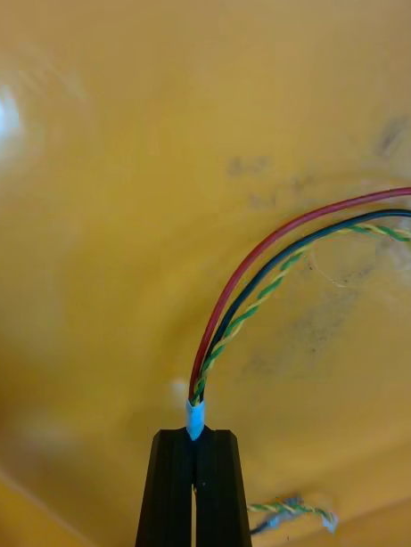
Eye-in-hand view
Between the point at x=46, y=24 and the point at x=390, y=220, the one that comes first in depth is the point at x=46, y=24.
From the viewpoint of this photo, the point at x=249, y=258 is 98 mm away.
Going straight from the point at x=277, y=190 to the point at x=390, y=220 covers 34 mm.
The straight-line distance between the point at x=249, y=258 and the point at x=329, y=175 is 30 mm.
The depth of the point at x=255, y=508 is 149 mm.
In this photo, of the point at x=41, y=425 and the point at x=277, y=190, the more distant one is the point at x=41, y=425.
